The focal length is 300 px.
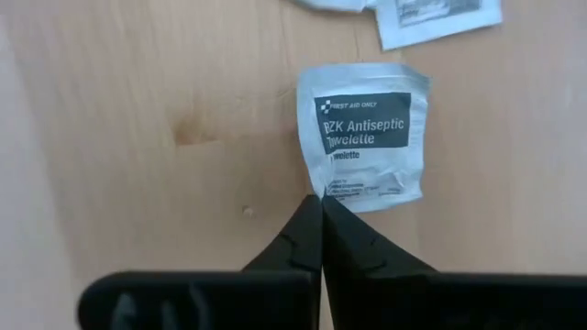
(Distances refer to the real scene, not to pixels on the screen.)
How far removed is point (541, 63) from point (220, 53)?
136mm

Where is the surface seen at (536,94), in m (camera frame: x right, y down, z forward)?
(0.106, -0.031, 0.130)

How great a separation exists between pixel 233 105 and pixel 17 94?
7.2cm

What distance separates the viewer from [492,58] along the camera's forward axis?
12.5 cm

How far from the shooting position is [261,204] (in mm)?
119

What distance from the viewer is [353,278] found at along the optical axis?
67 millimetres

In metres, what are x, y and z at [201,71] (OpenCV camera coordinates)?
(-0.034, -0.034, 0.108)

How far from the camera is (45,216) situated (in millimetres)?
109

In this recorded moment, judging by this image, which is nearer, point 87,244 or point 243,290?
point 243,290

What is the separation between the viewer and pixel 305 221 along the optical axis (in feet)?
0.272

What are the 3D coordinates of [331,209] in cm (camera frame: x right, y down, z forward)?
(1.2, 1.4, 9.2)

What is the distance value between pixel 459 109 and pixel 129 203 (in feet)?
0.451

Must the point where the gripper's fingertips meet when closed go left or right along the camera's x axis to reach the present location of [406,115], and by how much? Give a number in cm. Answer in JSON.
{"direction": "right", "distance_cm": 3.2}

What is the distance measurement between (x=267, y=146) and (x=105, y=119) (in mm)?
59

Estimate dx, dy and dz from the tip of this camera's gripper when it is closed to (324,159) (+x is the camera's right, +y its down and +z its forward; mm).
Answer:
(1, -21, 3)

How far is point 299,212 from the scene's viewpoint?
90mm

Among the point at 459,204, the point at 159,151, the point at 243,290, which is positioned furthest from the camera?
the point at 459,204

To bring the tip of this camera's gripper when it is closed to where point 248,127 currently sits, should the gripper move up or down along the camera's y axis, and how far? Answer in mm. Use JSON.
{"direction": "up", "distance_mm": 32}

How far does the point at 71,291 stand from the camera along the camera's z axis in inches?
4.52

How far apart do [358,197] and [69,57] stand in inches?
4.52

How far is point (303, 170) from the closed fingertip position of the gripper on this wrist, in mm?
20

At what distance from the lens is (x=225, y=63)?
10.9 centimetres

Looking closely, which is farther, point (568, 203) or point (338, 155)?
point (568, 203)

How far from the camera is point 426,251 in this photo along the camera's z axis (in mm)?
132

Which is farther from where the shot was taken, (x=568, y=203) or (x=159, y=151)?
(x=568, y=203)

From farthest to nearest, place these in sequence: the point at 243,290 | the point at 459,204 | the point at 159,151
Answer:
the point at 459,204 > the point at 159,151 > the point at 243,290

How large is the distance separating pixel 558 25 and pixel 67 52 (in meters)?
0.194
